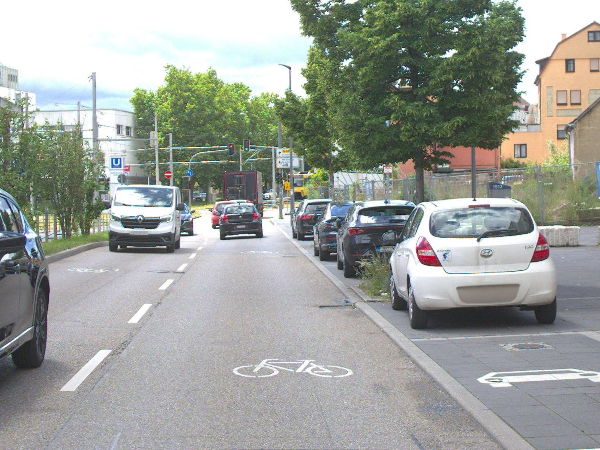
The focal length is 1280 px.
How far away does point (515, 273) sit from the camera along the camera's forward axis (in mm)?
14546

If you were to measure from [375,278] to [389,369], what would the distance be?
26.6ft

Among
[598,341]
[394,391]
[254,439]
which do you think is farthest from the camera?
[598,341]

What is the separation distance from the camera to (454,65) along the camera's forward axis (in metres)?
18.6

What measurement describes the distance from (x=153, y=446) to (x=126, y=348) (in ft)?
18.3

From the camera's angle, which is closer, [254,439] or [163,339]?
[254,439]

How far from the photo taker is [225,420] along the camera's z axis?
9138mm

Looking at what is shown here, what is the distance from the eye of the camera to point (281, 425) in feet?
29.2

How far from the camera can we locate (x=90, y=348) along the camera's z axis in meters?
13.3

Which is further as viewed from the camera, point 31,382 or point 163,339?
point 163,339

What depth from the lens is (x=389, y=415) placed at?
942 centimetres

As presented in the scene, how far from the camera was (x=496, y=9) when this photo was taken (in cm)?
1869

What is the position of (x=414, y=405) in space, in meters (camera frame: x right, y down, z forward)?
(0.88, 1.38, 9.85)

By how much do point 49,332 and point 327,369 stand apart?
2.56 metres

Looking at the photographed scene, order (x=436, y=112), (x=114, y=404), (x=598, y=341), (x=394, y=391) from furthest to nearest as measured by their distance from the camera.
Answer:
(x=436, y=112), (x=598, y=341), (x=394, y=391), (x=114, y=404)

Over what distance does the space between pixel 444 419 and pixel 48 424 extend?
9.15ft

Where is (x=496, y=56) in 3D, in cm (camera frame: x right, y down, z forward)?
(291, -248, 1898)

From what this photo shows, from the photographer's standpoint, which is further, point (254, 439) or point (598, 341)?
point (598, 341)

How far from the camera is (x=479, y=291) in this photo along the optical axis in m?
14.4

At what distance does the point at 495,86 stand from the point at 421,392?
9293 mm

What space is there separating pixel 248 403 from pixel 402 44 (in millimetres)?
9881

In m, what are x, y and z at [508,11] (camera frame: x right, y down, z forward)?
(3.39, -3.46, 20.91)

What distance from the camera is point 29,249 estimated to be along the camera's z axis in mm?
10085
